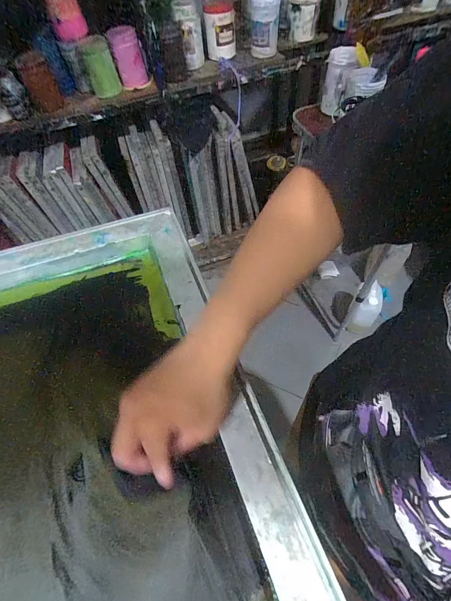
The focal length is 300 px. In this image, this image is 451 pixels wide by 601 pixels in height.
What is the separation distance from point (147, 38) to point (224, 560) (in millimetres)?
1238

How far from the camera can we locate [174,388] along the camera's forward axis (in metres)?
0.217

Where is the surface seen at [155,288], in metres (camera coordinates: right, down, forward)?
(-0.083, -0.014, 0.363)

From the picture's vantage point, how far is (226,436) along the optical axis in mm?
249

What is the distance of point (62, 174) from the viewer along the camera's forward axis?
107.0cm

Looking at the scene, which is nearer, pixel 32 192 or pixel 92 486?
pixel 92 486

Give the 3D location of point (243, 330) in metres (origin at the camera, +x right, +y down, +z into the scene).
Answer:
(0.014, 0.024, 0.235)

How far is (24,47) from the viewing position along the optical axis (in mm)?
913

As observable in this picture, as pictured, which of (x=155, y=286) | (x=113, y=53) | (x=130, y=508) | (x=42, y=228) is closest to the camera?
(x=130, y=508)

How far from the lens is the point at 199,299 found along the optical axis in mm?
324

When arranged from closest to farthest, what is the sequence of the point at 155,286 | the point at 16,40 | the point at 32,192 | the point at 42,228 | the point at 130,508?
the point at 130,508, the point at 155,286, the point at 16,40, the point at 32,192, the point at 42,228

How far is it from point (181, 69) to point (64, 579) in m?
1.273

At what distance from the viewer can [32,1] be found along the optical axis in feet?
2.783

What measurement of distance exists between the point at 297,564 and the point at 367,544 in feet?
0.299

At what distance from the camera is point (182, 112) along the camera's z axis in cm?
111.1

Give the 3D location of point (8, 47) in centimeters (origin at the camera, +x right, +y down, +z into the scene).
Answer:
(-62.2, -72.4, 89.9)

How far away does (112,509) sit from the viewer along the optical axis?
24.1 cm

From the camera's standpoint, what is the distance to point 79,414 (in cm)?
28.3

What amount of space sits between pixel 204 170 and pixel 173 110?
0.768ft

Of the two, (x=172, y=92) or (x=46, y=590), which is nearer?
(x=46, y=590)

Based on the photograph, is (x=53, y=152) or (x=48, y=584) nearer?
(x=48, y=584)

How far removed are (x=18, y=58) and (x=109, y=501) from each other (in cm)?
120.7

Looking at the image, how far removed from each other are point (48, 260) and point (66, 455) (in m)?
0.220
